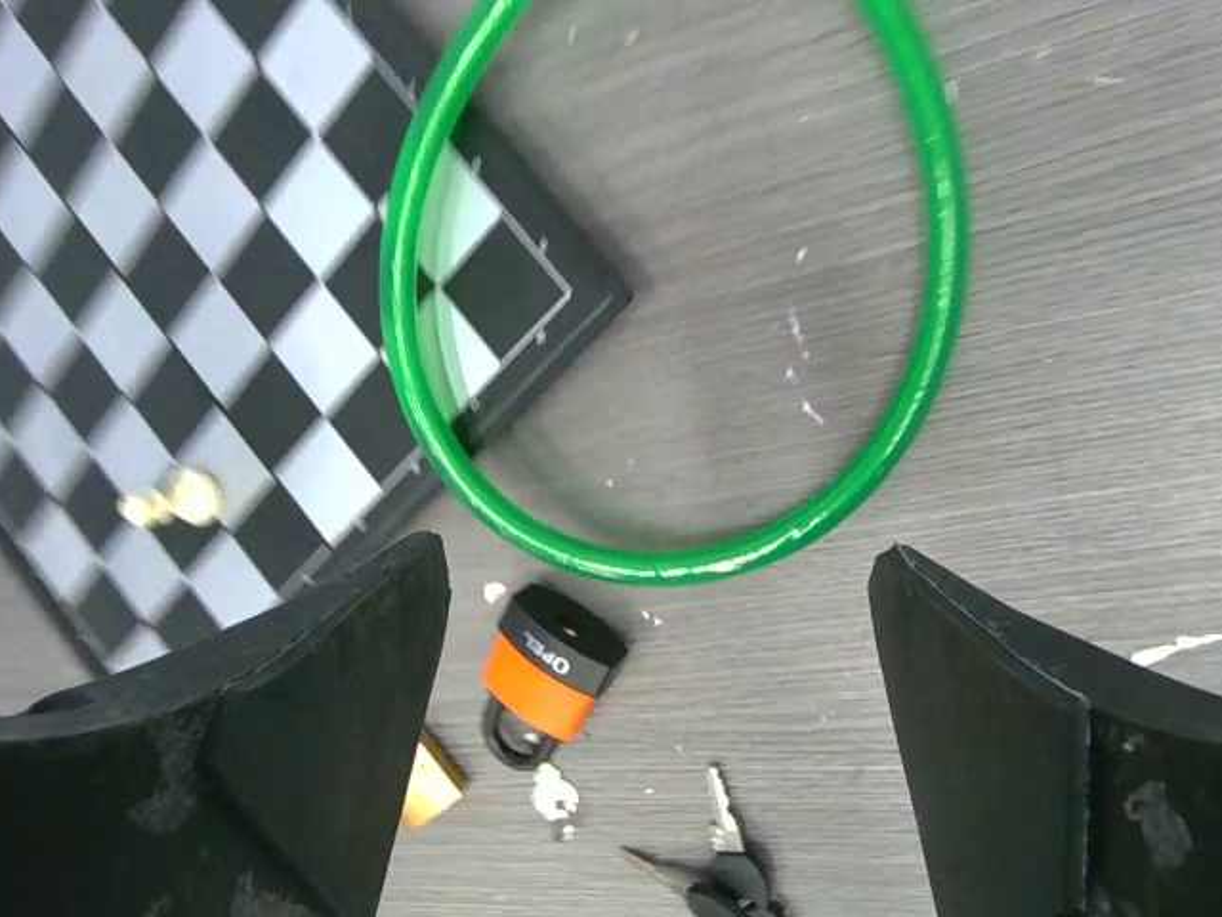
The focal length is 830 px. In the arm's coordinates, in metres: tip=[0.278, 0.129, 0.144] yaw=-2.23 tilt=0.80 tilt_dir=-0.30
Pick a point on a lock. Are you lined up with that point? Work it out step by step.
Lock: at (554, 660)
Going straight down, the gripper lands at: (805, 458)
Error right in the image ≈ -0.081 m
Error up in the image ≈ -0.072 m
Image right, in the arm's axes = (cos(yaw), sin(yaw)) = (cos(-2.23), sin(-2.23)) = (-0.612, -0.790)
Image up, in the arm's axes = (-sin(yaw), cos(yaw)) = (0.790, -0.612)
Move = error right × image right + error up × image up = -0.081 × (-0.612, -0.790) + (-0.072) × (0.790, -0.612) = (-0.007, 0.108) m
New position = tip + move = (0.278, 0.129) + (-0.007, 0.108) = (0.271, 0.237) m
Length of the move = √((-0.007)² + 0.108²) = 0.108 m
Lined up (within 0.02 m)? 0.108 ≥ 0.02, so no
